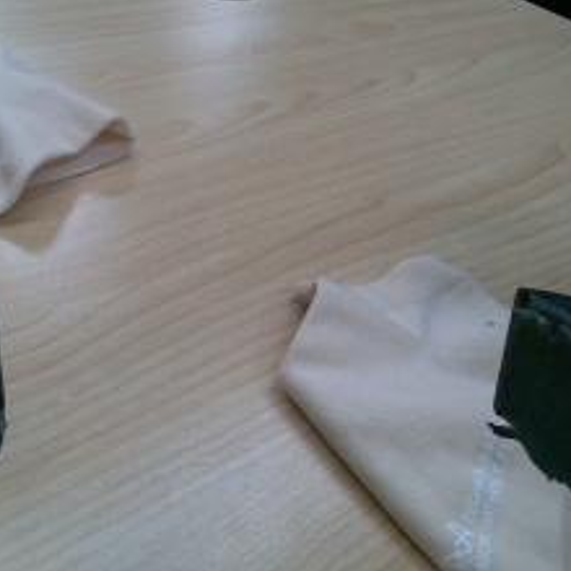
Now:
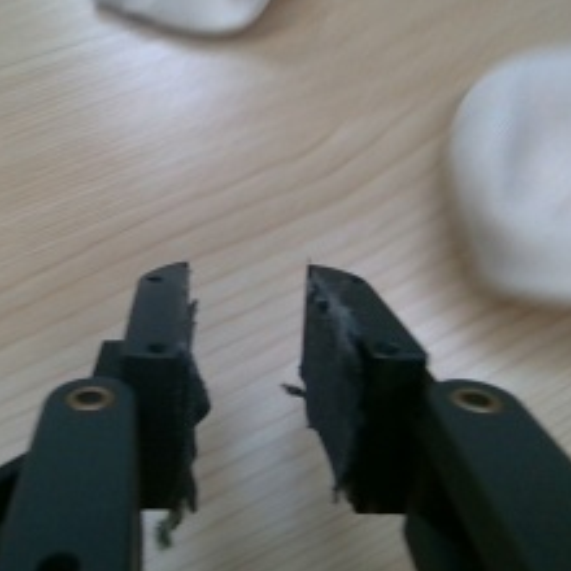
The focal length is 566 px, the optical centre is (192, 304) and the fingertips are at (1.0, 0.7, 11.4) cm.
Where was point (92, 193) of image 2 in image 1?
out of view
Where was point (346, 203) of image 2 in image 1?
[50, 373]
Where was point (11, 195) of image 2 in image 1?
out of view
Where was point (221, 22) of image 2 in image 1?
out of view
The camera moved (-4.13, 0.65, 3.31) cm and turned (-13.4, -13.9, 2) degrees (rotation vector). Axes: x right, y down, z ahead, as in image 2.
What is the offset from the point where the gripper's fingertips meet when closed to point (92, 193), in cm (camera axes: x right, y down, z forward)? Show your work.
Match in image 1: out of view, so can't triangulate
Depth by eye: about 16.3 cm
Right of the camera = (x - centre x) * depth / focal length = (92 - 192) * 16.3 / 566 = -2.9 cm
Down from the camera = (y - centre y) * depth / focal length = (193 - 304) * 16.3 / 566 = -3.2 cm
Offset = (right, down, depth) - fingertips = (-2.9, -3.2, 16.3) - (1.0, 0.7, 11.4) = (-3.9, -3.9, 4.9) cm
Between the fingers? no
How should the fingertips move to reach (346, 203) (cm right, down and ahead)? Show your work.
Match in image 1: (50, 373)
Lens distortion: small
With the camera's turn undone = (50, 373) rotated by (13.4, 13.9, -2) degrees = (191, 242)
Shift in x = 191 - 346 = -155 px
Pixels from centre = 191 - 192 = -1 px
Depth = (focal length * move right - pixels from centre * move ahead) / shift = (566 * (-4.13) - (-1) * 3.31) / (-155) = (-2337.58 - (-3.31)) / (-155) = -2334.27 / (-155) = 15.1 cm
Right of the camera = (x - centre x) * depth / focal length = (346 - 192) * 15.1 / 566 = 4.1 cm
Down from the camera = (y - centre y) * depth / focal length = (203 - 304) * 15.1 / 566 = -2.7 cm
Offset = (right, down, depth) - fingertips = (4.1, -2.7, 15.1) - (1.0, 0.7, 11.4) = (3.1, -3.4, 3.7) cm
Between the fingers? no
